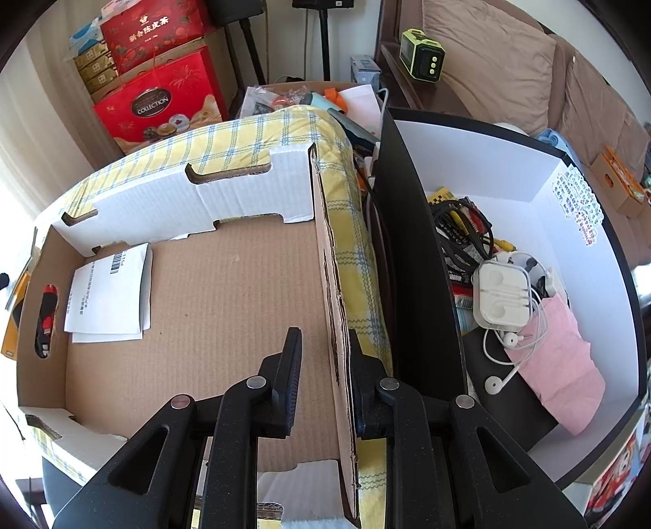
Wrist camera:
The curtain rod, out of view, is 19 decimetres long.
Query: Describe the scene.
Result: A robot's view looks down on an open cardboard box holding white papers, set on a yellow checked cloth. To its right is a black box with a white interior containing cables, a white earphone case and something pink. Red boxes are stacked at the upper left, and a brown sofa with cushions is at the upper right.
Query: Tell me how far it is between the earphone case @ x=504, y=297 and the shallow cardboard tray @ x=227, y=325. (Unit: mm)
Result: around 218 mm
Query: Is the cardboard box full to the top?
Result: No, it's mostly empty.
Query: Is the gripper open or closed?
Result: It's open.
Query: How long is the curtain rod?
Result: The curtain rod is 19 decimetres long.
Query: What distance separates the shallow cardboard tray @ x=227, y=325 from the camera? (Unit: mm)
Result: around 144 mm
Query: Tell me if the spot at pixel x=523, y=252 is farther away than the earphone case @ x=504, y=297.
Result: yes
Query: camera to the black-and-white bin @ x=407, y=244 distance pls
(Unit: mm)
Result: around 174 mm
